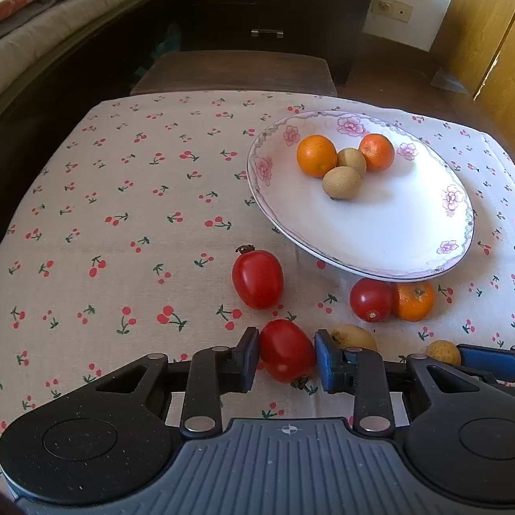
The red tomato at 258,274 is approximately 3.0 centimeters in width.
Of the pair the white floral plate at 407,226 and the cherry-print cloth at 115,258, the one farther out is the white floral plate.
